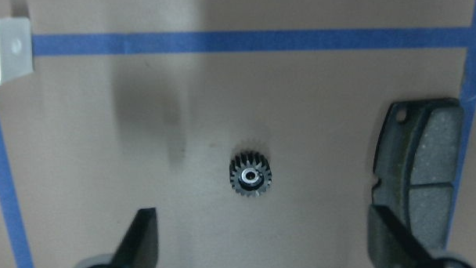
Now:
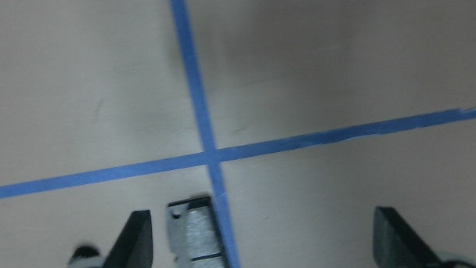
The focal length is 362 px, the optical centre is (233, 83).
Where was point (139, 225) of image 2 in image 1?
on the gripper
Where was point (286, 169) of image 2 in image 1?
out of view
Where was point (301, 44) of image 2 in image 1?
out of view
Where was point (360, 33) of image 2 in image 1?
out of view
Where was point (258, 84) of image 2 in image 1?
out of view
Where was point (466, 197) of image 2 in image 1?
out of view
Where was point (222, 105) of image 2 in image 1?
out of view
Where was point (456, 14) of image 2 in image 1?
out of view
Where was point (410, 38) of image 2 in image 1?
out of view
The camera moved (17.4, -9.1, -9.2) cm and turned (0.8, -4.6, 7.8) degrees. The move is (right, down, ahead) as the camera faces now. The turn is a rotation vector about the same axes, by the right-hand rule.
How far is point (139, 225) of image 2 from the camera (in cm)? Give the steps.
Same point in image 1: it moves with the camera, so can't triangulate
Estimated depth: about 13.0 cm
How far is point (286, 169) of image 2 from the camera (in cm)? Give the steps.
Same point in image 1: out of view, so can't triangulate
Estimated depth: about 26.9 cm
